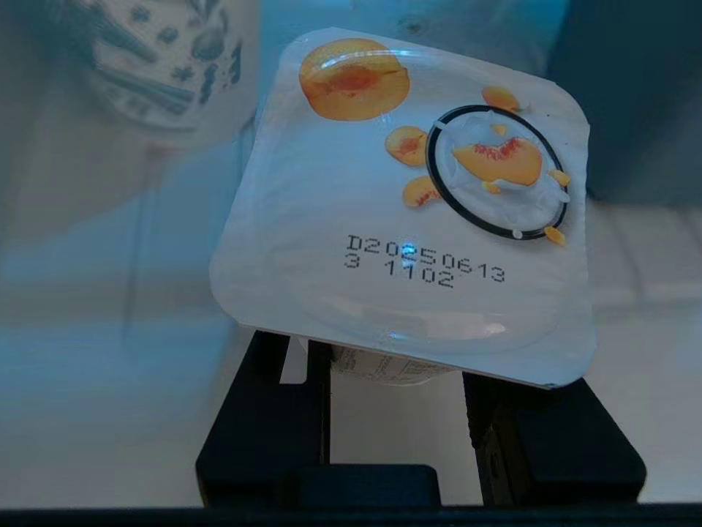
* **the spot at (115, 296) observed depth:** 0.140 m.
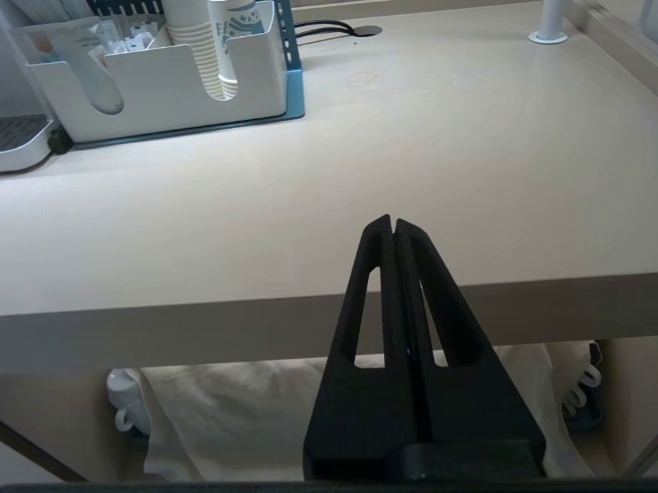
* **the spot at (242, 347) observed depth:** 0.406 m.
